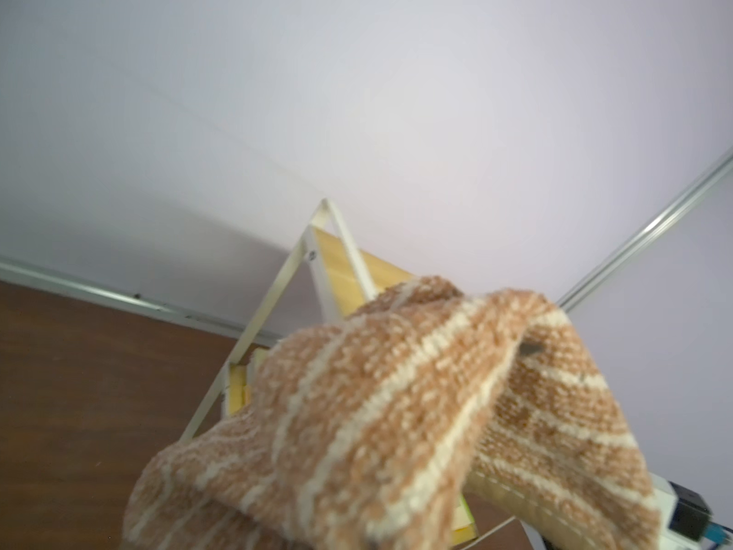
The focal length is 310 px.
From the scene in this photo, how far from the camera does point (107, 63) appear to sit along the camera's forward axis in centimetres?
35.8

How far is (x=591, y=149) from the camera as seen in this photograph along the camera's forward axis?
1.781 ft

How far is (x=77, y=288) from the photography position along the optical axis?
0.469 metres

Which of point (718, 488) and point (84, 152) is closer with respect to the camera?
point (84, 152)

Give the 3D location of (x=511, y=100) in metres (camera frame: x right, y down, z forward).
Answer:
(0.224, -0.250, 0.467)

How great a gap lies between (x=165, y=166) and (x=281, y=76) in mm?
184

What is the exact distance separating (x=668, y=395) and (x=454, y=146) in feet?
2.066

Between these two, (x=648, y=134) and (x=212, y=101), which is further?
(x=648, y=134)

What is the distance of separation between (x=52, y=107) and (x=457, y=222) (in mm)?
559

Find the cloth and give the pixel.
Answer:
[377, 405]

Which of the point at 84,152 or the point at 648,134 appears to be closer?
the point at 84,152

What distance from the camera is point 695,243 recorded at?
0.607m

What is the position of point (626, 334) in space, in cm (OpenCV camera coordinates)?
(59.4, 12.6, 65.1)

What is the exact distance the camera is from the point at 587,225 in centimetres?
64.8

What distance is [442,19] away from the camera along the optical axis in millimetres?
399

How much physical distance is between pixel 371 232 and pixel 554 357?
1.590ft

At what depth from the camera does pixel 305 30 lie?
38.0 centimetres

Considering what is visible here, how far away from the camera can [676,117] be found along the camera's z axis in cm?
53.9
